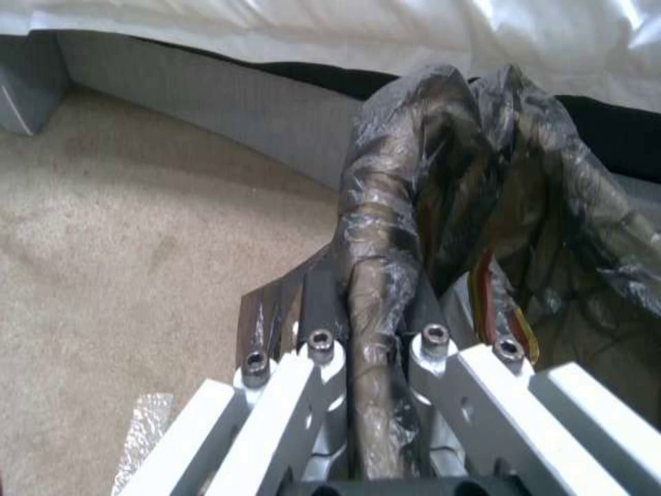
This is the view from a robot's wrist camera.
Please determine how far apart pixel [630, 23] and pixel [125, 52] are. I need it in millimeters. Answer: 819 millimetres.
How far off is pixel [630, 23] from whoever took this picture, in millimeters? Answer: 424 millimetres.
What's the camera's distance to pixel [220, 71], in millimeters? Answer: 655 millimetres.
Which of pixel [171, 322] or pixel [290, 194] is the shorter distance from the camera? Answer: Pixel [171, 322].
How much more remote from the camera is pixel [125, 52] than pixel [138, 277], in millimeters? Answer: 93 millimetres.
